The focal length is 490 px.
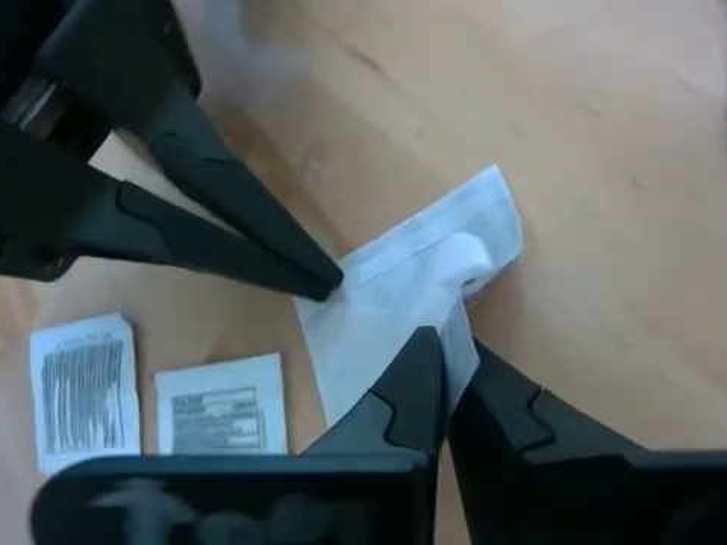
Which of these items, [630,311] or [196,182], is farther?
[196,182]

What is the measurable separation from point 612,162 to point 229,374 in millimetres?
111

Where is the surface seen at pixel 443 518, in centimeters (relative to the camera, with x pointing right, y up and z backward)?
(1.7, -5.2, -10.4)

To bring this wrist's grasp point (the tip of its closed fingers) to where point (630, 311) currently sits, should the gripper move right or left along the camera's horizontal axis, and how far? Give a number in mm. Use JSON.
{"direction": "right", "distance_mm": 31}

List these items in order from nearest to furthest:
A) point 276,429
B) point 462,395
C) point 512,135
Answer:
point 462,395 → point 512,135 → point 276,429

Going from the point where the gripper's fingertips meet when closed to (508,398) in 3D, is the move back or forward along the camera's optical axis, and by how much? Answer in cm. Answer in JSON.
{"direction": "back", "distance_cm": 3.6}

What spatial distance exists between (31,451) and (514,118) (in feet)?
0.66

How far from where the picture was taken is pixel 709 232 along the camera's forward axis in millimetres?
84

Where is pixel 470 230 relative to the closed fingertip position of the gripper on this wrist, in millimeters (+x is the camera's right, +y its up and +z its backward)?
(4, 28, -1)

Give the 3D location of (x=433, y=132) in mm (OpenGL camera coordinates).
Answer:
(17, 33, -117)

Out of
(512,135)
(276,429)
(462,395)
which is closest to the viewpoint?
(462,395)

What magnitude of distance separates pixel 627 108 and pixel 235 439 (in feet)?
0.41

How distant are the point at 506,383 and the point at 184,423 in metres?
0.11

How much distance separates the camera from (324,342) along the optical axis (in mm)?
127

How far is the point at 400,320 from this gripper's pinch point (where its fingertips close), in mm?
15

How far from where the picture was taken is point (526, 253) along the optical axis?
102 millimetres

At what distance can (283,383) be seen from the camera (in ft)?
0.43

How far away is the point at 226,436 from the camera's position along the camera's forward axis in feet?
0.46

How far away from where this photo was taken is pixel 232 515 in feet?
0.12

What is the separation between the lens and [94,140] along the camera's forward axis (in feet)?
0.39

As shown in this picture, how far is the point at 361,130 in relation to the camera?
0.13m

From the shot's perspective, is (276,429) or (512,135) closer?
(512,135)

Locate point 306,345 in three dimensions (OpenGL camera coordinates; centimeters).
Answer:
(-1.4, -1.9, -12.9)

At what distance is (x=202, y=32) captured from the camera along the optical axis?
0.17 metres

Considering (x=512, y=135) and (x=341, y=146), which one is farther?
(x=341, y=146)

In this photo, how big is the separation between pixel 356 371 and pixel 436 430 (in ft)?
0.18

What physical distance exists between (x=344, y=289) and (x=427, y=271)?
0.02m
